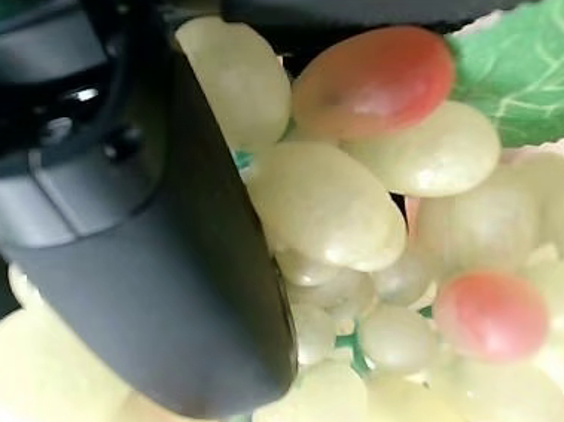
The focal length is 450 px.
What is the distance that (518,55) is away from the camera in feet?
0.304

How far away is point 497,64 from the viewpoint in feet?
0.311

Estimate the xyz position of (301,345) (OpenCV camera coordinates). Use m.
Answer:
(0.004, 0.032, 0.108)

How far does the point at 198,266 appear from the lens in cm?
6.5

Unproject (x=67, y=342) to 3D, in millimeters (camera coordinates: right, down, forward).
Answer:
(-41, 25, 85)

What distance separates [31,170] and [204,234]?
0.078 ft

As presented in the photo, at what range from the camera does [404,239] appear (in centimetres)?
10.0

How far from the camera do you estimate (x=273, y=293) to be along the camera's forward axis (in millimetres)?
85

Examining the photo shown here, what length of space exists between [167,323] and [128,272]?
0.012m

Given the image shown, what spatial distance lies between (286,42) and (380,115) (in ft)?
0.077

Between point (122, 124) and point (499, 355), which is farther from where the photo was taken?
point (499, 355)

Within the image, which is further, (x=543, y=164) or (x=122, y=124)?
(x=543, y=164)

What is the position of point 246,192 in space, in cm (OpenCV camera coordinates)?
(-0.6, -0.3, 7.7)

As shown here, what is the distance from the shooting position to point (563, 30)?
8.8 cm

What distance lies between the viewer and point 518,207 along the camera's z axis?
11.1 cm

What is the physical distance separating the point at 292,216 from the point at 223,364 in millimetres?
30

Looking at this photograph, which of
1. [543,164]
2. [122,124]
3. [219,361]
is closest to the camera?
[122,124]

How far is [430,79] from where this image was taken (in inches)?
3.53

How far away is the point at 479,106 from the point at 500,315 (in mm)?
47

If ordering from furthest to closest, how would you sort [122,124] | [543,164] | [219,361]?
[543,164] > [219,361] > [122,124]

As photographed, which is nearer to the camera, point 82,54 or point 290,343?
point 82,54

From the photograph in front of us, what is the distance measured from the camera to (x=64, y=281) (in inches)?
2.49
